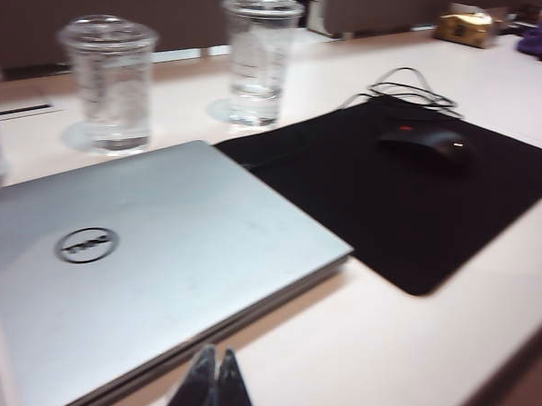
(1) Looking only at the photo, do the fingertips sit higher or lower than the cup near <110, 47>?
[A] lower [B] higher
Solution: [A] lower
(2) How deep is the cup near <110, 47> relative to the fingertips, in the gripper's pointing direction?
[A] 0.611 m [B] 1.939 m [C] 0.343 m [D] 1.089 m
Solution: [C] 0.343 m
